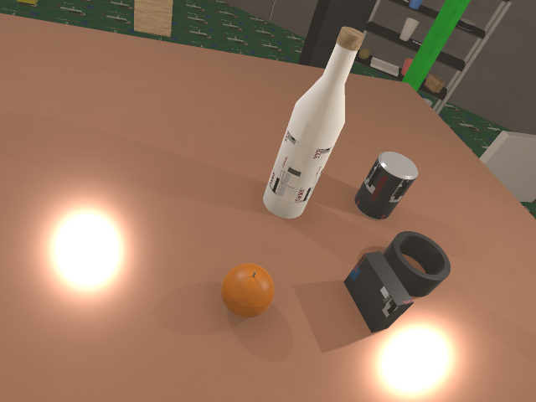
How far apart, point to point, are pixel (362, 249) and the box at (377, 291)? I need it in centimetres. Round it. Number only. 13
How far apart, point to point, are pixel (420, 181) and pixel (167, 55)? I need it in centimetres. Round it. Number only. 70
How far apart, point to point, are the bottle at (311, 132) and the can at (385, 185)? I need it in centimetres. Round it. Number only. 20
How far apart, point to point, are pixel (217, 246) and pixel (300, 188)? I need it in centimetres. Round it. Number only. 16
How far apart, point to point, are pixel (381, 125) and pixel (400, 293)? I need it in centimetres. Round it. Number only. 61
